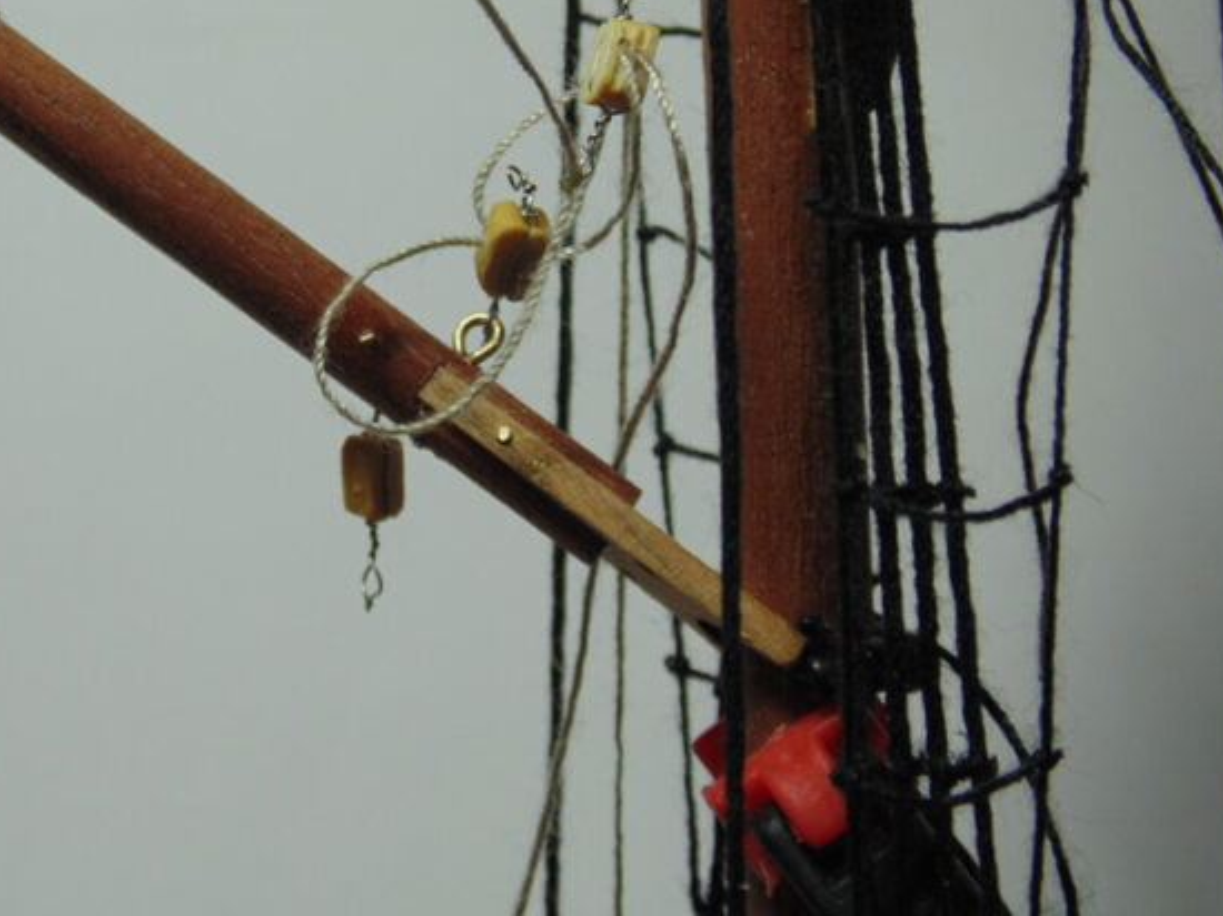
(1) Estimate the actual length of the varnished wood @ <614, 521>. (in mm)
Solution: 29
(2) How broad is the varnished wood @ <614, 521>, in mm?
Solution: 3
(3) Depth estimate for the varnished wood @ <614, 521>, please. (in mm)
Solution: 167
